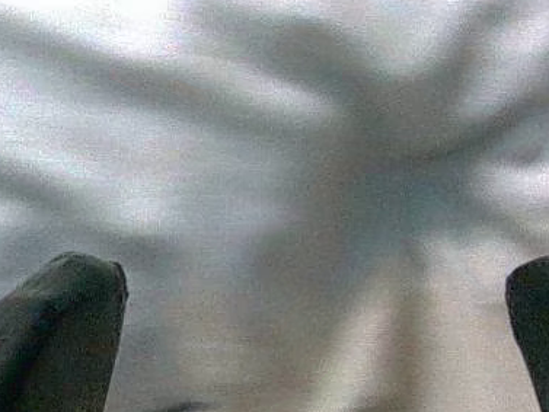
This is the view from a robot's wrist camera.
### Between the spot at 181,210 and the spot at 105,278, which is further from where the shot was taken?
The spot at 181,210

### Check whether the distance from the camera to the spot at 402,54 exceeds 90 millimetres. (yes/no)
Yes

### Distance of the spot at 73,136 from the lens? In millimetres, please. A rough figure will do. Spell it out.
One hundred thirty millimetres

### In terms of distance from the camera, does the spot at 120,144 exceed the spot at 519,280? (yes/no)
Yes

### Tell me the distance from the viewpoint to the spot at 203,73. In millimetres, please. A rough figure will do. Spell it out.
One hundred twenty-nine millimetres

### The spot at 181,210 to the spot at 120,144, how far? In millimetres, please. A rough figure will do. Spell it out.
Twenty millimetres

